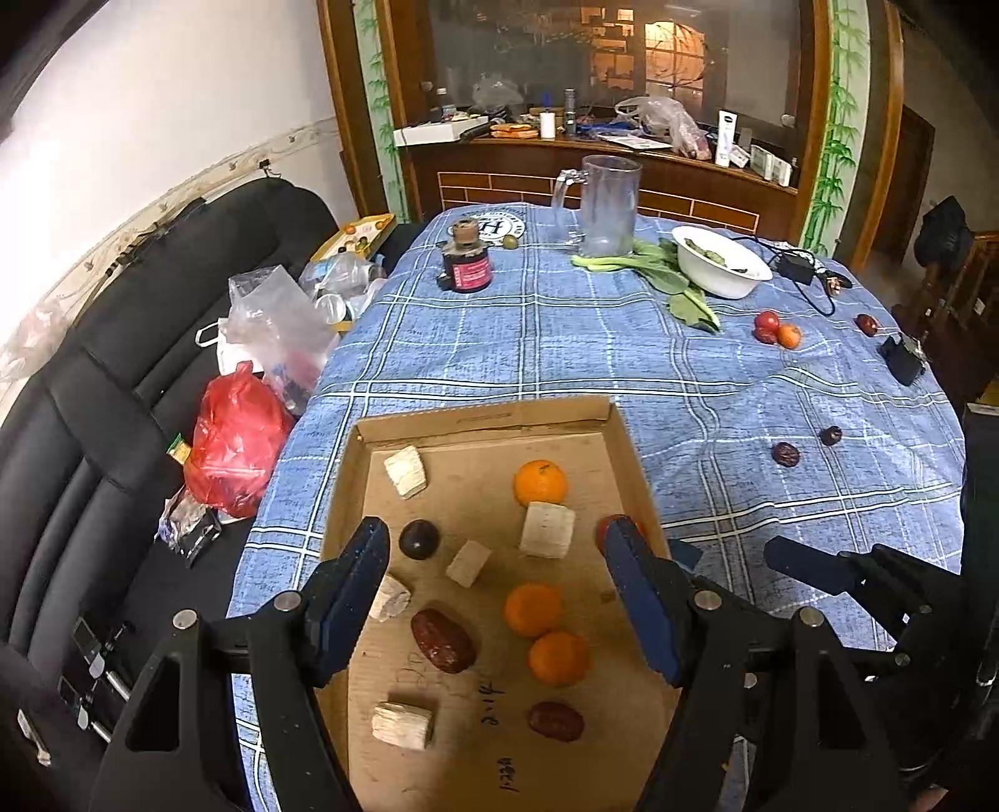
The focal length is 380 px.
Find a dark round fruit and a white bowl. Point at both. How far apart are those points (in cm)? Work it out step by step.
Dark round fruit: pixel (418, 539), depth ≈ 23.3 cm
White bowl: pixel (730, 283), depth ≈ 39.8 cm
Offset across the image ≈ 42.5 cm
Depth offset = 39.8 − 23.3 = 16.5 cm
Distance = √(offset across the image² + depth offset²) = √(42.5² + 16.5²) = 45.6 cm
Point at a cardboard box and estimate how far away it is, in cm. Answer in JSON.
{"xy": [473, 469], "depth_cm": 29.4}
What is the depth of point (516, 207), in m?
0.62
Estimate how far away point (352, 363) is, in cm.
37.8
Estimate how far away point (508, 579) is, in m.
0.23
